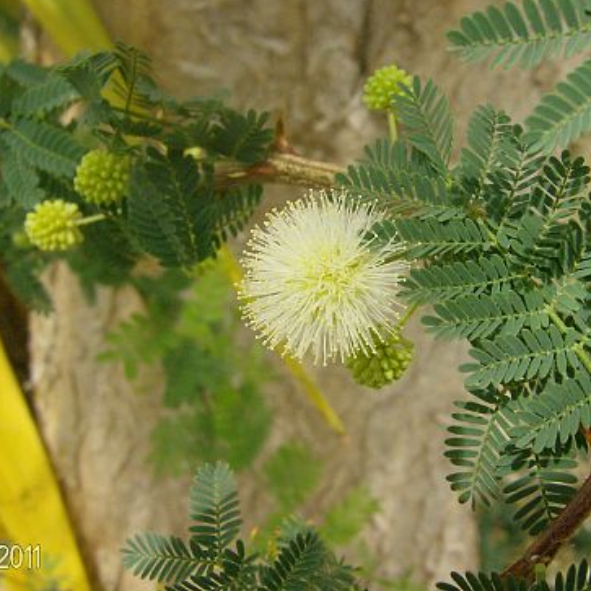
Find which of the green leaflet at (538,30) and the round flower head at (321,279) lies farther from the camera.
the round flower head
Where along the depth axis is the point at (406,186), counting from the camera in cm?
15.7 cm
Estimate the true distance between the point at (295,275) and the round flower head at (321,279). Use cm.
0.4 cm
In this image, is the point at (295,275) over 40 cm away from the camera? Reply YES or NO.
NO
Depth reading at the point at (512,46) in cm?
13.4 cm
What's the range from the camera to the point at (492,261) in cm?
14.9 cm
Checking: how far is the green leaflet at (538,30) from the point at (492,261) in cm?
3.0 cm
